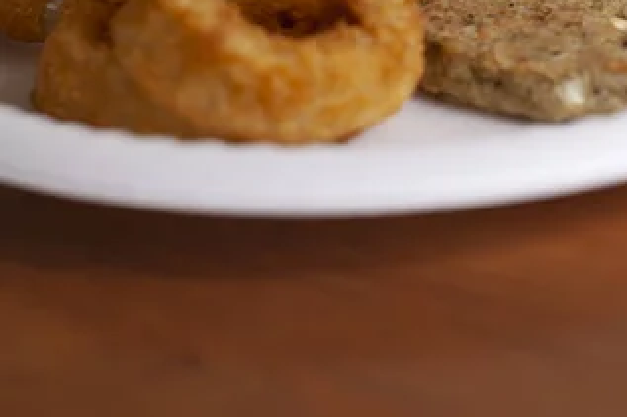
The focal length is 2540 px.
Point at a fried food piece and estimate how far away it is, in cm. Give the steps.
Location: (260, 62)
Opposite edges: (109, 22), (422, 58)
Size in pixels = √((422 − 109)² + (58 − 22)²) = 315 px
Real size ≈ 7.2 cm
Depth = focal length × real size ÷ size in pixels = 2540 × 7.2 ÷ 315 = 58.1 cm
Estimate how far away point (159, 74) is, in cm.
57.9
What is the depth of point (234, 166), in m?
0.550
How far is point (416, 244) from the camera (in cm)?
57.1
